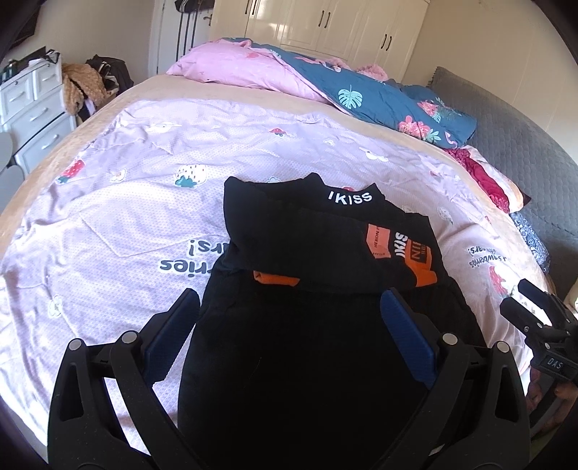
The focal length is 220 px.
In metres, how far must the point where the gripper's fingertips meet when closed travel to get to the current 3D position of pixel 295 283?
0.136

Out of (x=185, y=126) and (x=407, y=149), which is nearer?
(x=185, y=126)

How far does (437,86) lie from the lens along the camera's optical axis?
1384 millimetres

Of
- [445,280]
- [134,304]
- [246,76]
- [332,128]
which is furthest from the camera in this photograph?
[246,76]

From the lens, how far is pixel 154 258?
0.793 ft

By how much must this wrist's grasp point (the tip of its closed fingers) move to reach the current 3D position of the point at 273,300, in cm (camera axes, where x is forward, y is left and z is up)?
(11.1, 1.7, -4.4)

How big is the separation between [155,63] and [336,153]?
3.323 m

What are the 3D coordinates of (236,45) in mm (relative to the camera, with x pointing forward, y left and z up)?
(890, 290, 1025)

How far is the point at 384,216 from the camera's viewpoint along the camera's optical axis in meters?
0.395

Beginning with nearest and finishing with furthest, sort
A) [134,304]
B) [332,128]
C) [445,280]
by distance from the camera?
1. [134,304]
2. [445,280]
3. [332,128]

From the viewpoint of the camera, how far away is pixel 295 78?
0.886 metres

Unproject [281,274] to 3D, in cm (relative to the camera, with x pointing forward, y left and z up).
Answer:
(25.6, 0.8, -5.1)

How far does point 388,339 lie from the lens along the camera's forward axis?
229 millimetres

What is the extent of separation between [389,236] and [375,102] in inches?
32.02

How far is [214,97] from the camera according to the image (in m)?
0.720

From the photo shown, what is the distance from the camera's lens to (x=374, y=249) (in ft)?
1.081

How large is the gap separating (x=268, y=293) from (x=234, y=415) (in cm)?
14.1

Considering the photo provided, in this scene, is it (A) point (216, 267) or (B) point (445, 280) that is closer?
(A) point (216, 267)

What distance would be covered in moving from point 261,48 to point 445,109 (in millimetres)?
1153

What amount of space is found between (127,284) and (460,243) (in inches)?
25.09

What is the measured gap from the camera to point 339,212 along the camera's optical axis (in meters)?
0.375

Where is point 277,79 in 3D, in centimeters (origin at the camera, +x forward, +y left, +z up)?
(88.9, 5.5, 72.3)

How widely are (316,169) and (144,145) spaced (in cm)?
38.0

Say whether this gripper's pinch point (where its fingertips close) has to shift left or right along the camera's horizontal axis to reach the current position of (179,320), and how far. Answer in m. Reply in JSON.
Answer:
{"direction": "left", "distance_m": 0.048}

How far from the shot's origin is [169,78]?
2.856 feet

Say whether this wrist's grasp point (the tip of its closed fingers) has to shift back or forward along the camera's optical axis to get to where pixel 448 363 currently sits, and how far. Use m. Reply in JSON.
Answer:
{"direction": "back", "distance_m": 0.082}

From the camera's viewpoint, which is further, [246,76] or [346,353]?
[246,76]
